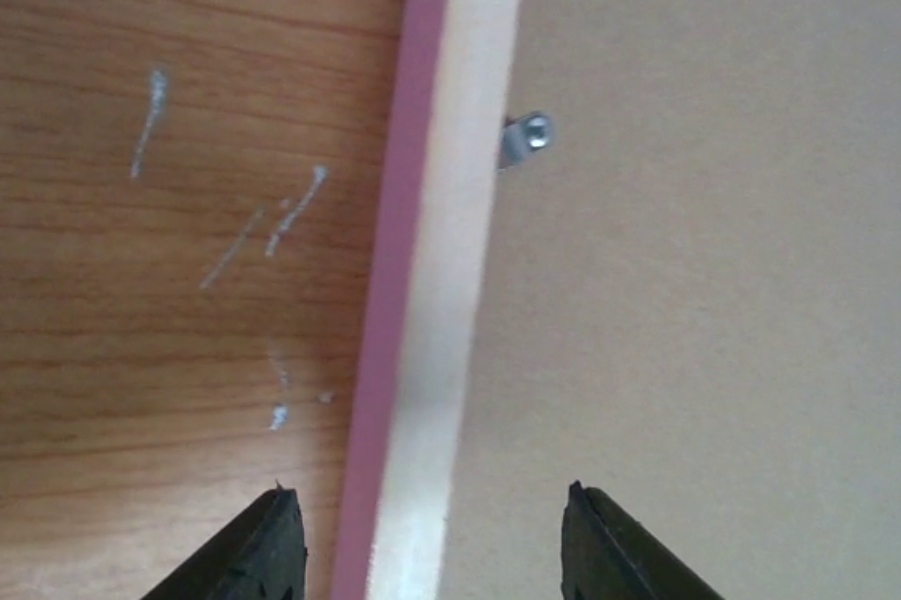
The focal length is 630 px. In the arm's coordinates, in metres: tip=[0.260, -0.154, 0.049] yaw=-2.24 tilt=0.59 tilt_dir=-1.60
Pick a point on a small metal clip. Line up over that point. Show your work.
Small metal clip: at (528, 134)
Where the gripper would land: (360, 465)
Gap right in the image ≈ 0.039 m
Gap up in the image ≈ 0.065 m
Image right, in the arm's axes = (cos(yaw), sin(yaw)) = (cos(-2.24), sin(-2.24)) = (-0.620, -0.784)
Image up, in the arm's axes = (-sin(yaw), cos(yaw)) = (0.784, -0.620)
Move = gap right × image right + gap up × image up = 0.039 × (-0.620, -0.784) + 0.065 × (0.784, -0.620) = (0.027, -0.071) m
Goal = tip + move = (0.260, -0.154) + (0.027, -0.071) = (0.287, -0.225) m
Length of the move = √(0.027² + (-0.071)²) = 0.076 m
Lined up before the move (within 0.02 m)? 0.076 ≥ 0.02, so no
